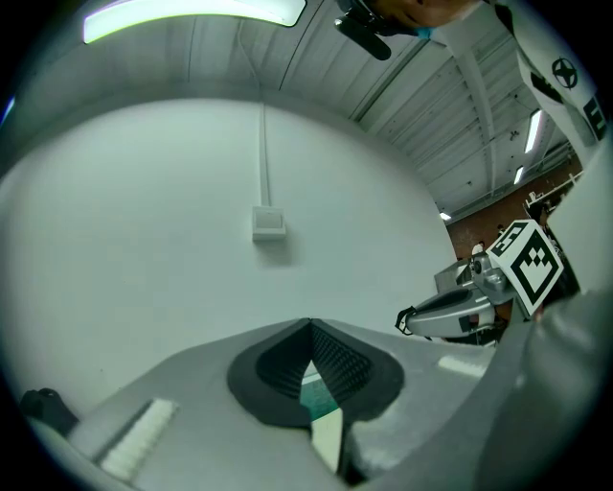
- What's the distance between the point at column 404, row 191 and the point at column 368, row 268?
(A) 1.459m (B) 2.438m (C) 0.523m (D) 0.874m
- (D) 0.874m
- Which has more distance from the camera: the point at column 305, row 193 or the point at column 404, row 191?
(A) the point at column 305, row 193 (B) the point at column 404, row 191
- (B) the point at column 404, row 191
- depth from camera for the point at column 370, row 310
(A) 0.260m (B) 0.457m (C) 0.803m (D) 0.148m
- (B) 0.457m
